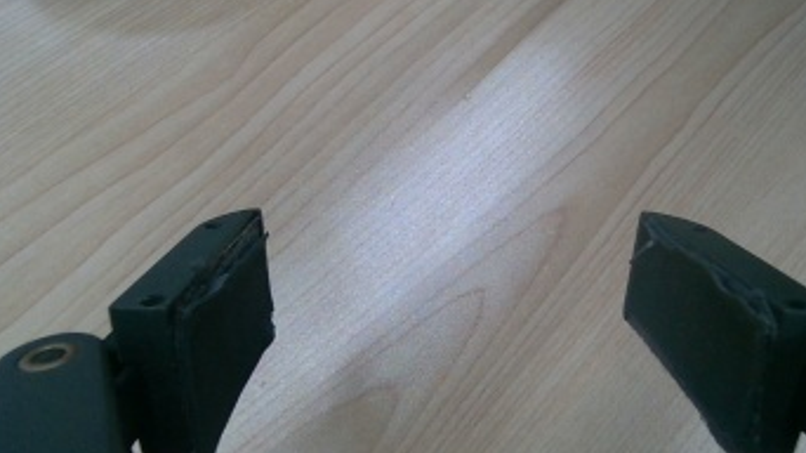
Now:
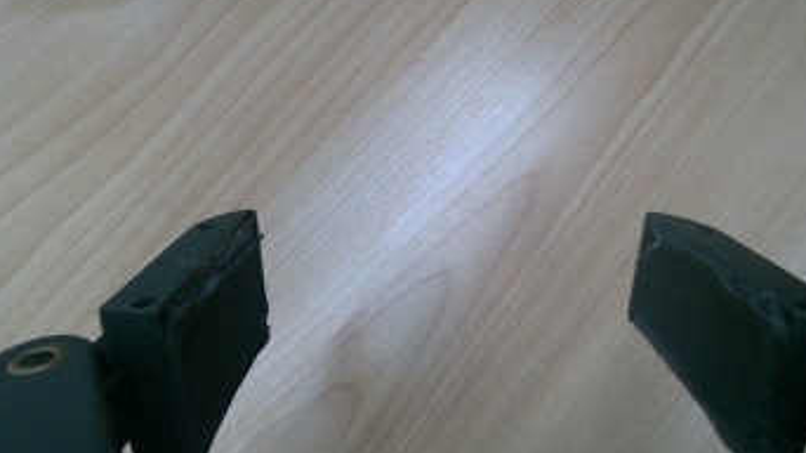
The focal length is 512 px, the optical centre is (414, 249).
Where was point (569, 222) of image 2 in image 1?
[594, 254]
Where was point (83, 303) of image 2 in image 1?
hidden
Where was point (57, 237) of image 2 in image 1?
[126, 231]
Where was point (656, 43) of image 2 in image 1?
[676, 102]
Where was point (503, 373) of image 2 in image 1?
[529, 385]
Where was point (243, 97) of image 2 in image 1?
[304, 120]
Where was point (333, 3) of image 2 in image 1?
[390, 43]
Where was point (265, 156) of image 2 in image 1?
[321, 174]
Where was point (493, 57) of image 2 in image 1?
[531, 103]
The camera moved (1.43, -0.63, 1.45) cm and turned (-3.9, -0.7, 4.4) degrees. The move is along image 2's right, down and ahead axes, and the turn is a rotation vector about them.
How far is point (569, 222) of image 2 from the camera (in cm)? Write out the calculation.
Match in image 1: (594, 254)
Lens distortion: small
With the camera's turn undone = (594, 254) rotated by (3.9, 0.7, -4.4) degrees = (600, 205)
Disparity in x = 600 - 569 = 31 px
Pixels from centre = 600 - 414 = 186 px
Depth = (focal length * move right - pixels from centre * move ahead) / disparity = (512 * 1.43 - 186 * 1.45) / 31 = (732.16 - 269.7) / 31 = 462.46 / 31 = 14.9 cm
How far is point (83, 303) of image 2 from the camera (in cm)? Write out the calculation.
Match in image 1: hidden, so can't triangulate
Estimated depth: about 14.5 cm
